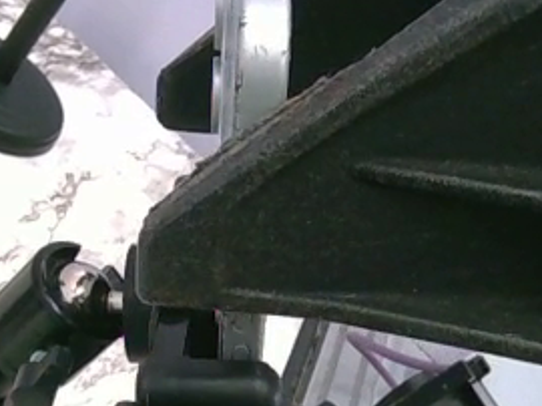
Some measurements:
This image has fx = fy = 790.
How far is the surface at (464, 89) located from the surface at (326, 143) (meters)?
0.020m.
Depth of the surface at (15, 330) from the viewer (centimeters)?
16.9cm.
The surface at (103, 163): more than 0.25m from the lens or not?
Yes.
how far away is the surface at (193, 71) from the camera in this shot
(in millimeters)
183mm.
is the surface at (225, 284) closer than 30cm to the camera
Yes.
